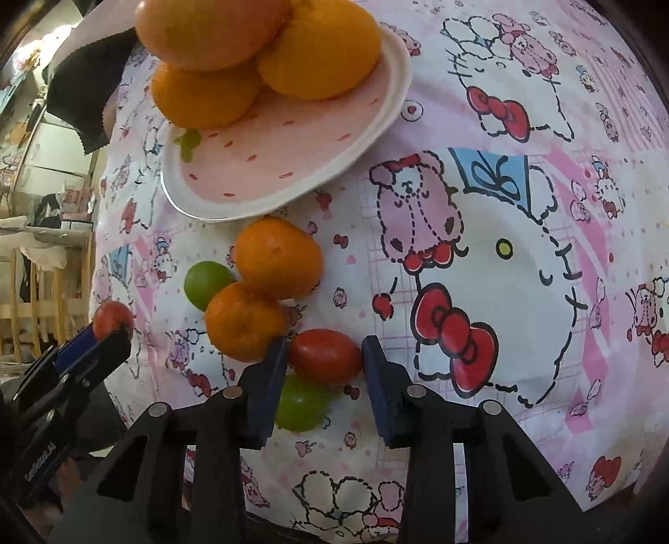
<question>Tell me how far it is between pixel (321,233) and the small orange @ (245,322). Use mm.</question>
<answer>65 millimeters</answer>
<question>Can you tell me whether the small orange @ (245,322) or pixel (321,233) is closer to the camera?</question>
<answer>the small orange @ (245,322)</answer>
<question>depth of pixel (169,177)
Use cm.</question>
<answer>16.3 centimeters</answer>
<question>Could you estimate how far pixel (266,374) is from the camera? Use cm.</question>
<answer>9.0 centimeters</answer>
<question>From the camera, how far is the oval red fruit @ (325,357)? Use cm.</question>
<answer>11.5 centimeters</answer>
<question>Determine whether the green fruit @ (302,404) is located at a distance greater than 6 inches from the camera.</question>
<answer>no</answer>
